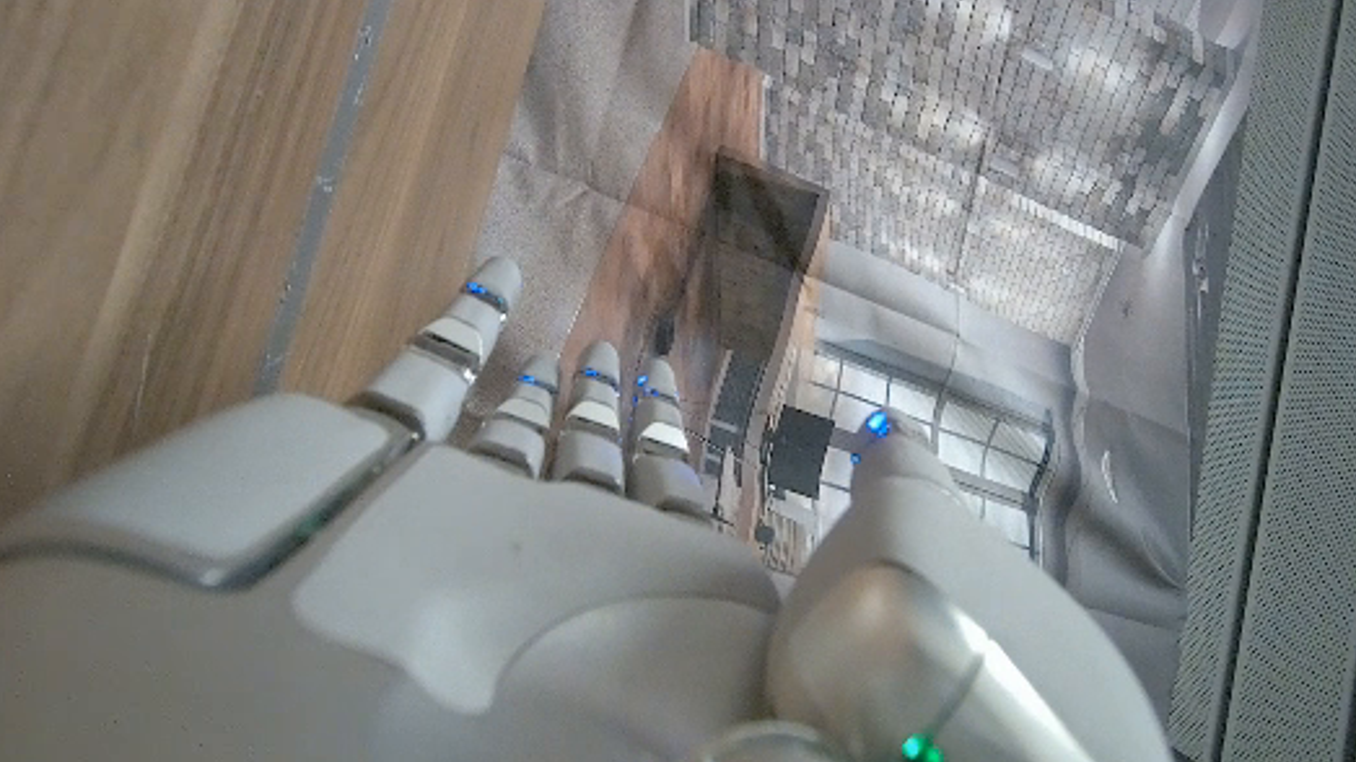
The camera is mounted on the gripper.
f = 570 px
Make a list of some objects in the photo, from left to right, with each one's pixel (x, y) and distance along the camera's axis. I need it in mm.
- black monitor: [799, 441]; 575 mm
- window: [996, 460]; 615 mm

